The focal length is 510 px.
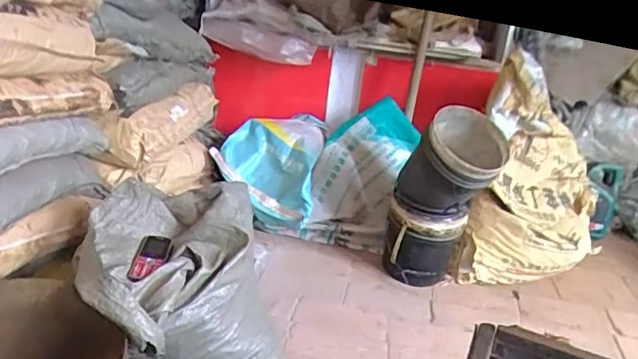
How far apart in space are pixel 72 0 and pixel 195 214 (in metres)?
0.48

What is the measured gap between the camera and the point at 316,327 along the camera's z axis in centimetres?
130.2

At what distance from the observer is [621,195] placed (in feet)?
6.82

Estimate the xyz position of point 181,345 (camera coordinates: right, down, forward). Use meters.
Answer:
(-0.241, 0.291, 0.900)

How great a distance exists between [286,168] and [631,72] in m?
1.41

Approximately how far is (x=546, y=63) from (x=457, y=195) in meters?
0.86

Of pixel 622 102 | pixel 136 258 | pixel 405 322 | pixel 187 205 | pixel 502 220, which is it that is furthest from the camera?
pixel 622 102

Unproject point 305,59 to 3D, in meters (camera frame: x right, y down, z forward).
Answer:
(-0.041, -0.358, 1.529)

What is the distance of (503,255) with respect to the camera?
1529 mm

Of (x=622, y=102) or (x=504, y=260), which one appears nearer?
(x=504, y=260)

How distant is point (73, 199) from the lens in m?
1.12

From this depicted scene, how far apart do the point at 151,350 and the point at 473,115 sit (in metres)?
0.95

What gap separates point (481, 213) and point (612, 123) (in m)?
0.83

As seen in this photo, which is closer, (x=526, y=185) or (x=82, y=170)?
(x=82, y=170)

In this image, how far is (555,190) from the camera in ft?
5.62

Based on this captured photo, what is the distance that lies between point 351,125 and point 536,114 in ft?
1.93

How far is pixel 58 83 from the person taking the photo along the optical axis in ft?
3.26

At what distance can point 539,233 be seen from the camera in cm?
151.9

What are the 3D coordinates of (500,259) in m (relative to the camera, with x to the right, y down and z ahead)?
(0.543, 0.239, 1.535)

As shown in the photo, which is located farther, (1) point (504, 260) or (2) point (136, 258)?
(1) point (504, 260)

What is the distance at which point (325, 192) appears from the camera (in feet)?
5.24

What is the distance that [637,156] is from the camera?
1.97m

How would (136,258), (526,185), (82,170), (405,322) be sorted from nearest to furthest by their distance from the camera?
(136,258) → (82,170) → (405,322) → (526,185)
